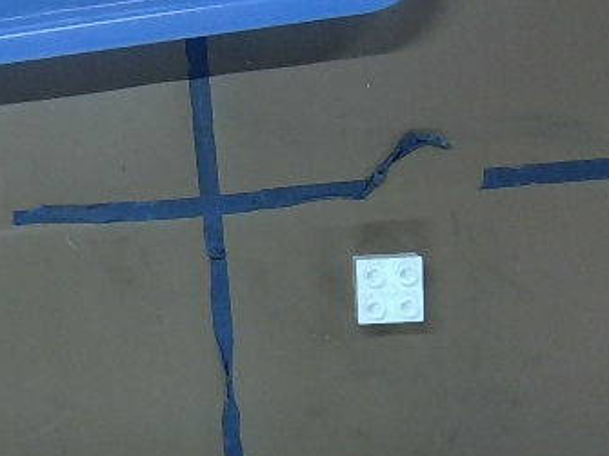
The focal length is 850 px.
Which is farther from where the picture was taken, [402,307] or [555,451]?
[555,451]

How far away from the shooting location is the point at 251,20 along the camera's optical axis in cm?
38.5

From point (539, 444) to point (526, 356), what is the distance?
4.6 centimetres

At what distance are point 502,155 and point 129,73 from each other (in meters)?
0.19

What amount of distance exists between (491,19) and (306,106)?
9.6 cm

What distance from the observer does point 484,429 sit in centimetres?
43.6

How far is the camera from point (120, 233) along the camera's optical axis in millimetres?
422

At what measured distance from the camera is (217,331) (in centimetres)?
42.7

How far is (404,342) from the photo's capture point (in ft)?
1.42

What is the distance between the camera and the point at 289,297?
16.83 inches

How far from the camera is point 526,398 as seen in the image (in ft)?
1.43

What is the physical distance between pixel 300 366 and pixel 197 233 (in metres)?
0.09

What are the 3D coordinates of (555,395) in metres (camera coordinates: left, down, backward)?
(-0.126, 0.085, -0.436)

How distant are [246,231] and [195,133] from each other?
5.5cm

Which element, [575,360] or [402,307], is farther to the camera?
[575,360]

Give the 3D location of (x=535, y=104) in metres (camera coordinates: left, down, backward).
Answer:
(-0.110, -0.059, -0.426)

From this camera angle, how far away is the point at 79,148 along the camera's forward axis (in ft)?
1.37

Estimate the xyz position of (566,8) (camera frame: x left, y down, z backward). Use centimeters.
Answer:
(-12.3, -10.3, -42.4)

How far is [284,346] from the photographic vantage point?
42.9 cm

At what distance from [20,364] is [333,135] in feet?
0.65
